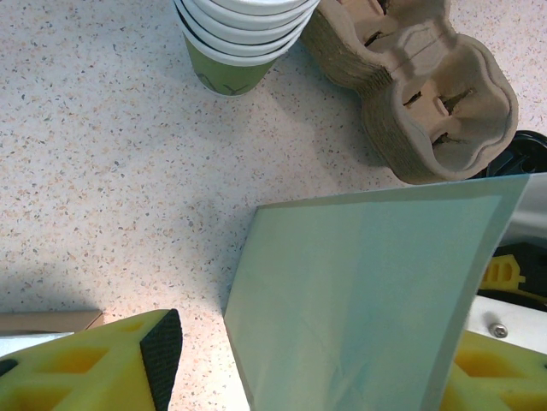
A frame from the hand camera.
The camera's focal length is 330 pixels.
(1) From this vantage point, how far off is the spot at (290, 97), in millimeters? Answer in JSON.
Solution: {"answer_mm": 328}
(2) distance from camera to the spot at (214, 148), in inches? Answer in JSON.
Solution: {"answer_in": 12.2}
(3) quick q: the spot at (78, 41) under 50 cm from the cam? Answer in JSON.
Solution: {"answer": true}
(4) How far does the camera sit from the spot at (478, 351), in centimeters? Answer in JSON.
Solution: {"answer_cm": 6.8}
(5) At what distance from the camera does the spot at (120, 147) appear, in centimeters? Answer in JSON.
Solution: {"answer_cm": 29.3}
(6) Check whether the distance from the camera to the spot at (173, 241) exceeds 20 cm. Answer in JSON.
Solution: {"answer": true}
